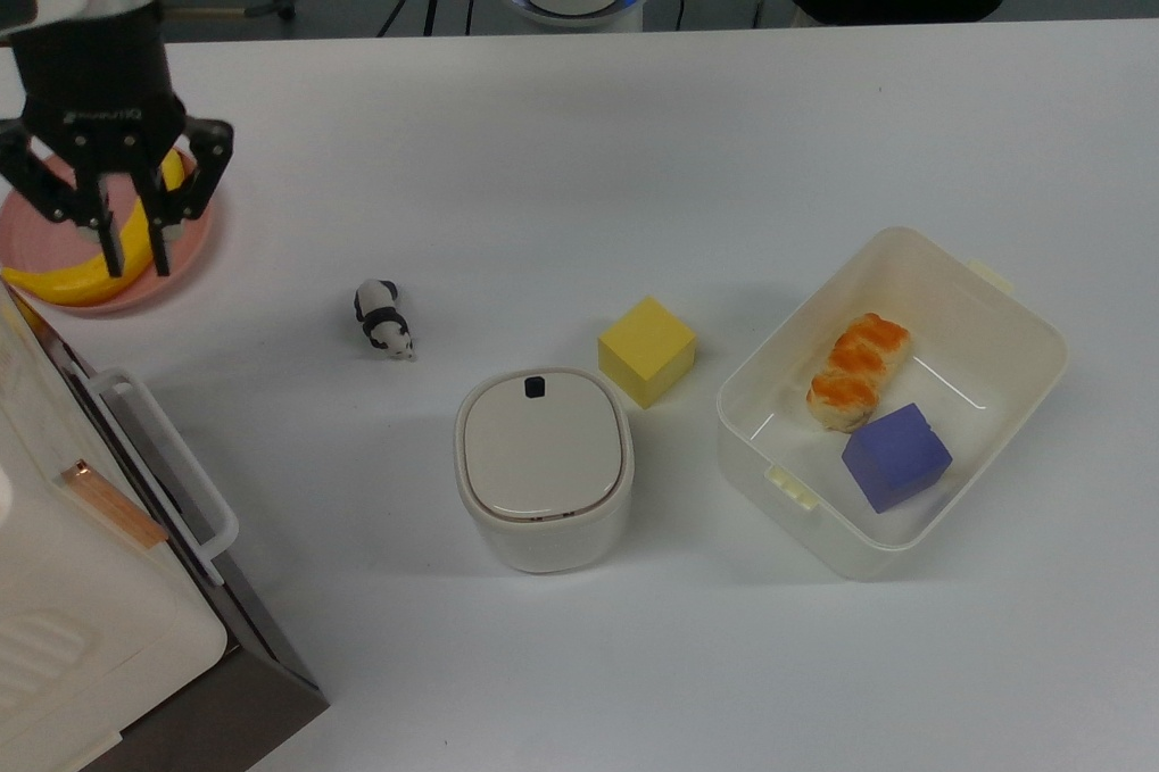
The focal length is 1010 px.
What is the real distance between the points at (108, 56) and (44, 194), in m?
0.116
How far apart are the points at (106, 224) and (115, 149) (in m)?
0.059
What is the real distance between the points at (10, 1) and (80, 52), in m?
0.048
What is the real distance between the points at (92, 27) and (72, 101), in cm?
4.0
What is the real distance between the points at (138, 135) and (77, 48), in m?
0.068
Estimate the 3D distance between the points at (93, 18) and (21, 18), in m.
0.043
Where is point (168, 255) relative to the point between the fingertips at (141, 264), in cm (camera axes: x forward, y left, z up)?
-0.8, -2.1, 0.5
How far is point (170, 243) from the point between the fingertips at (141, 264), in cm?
3.0
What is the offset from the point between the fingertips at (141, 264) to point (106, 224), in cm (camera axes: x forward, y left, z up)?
-3.2, 0.5, 2.0
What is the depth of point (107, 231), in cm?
62.0
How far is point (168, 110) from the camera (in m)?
0.574
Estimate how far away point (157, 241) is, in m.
0.630
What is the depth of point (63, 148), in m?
0.574
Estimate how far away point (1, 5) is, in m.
0.464
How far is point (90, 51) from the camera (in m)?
0.515
